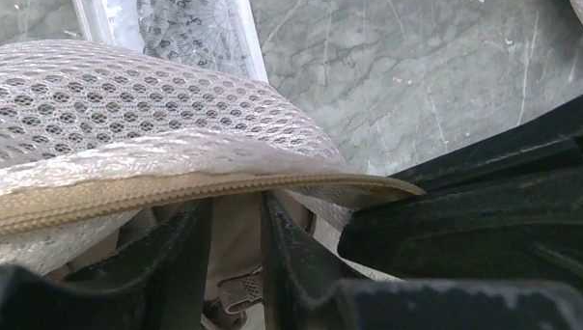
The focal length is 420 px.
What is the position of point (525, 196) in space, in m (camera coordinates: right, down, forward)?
(0.039, 0.005, 0.074)

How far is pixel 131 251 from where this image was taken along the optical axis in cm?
8.8

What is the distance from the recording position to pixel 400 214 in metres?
0.092

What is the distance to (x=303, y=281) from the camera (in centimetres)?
7.4

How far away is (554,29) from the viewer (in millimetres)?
306

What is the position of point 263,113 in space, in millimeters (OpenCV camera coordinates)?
(-9, -16, 128)

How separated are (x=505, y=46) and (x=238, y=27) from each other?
18.7 centimetres

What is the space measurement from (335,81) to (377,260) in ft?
0.502

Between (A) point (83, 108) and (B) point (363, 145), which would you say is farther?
(B) point (363, 145)

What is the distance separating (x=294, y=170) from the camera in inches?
3.56

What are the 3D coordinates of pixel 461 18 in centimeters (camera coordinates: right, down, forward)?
(10.7, -9.3, 27.1)

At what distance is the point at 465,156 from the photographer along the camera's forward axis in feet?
0.291

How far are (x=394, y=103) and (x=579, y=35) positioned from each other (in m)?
0.170

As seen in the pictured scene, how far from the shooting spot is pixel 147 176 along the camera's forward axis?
0.084 m

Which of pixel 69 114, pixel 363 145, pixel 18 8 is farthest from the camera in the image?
pixel 363 145

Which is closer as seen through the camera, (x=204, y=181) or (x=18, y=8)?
(x=204, y=181)

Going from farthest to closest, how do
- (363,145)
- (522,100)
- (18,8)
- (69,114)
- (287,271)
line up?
1. (522,100)
2. (363,145)
3. (18,8)
4. (69,114)
5. (287,271)

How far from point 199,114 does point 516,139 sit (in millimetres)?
80

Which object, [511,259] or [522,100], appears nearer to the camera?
[511,259]

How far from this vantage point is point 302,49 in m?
0.226

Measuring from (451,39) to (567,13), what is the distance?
0.109 m

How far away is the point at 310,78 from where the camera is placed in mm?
229

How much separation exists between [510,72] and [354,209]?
0.776 ft
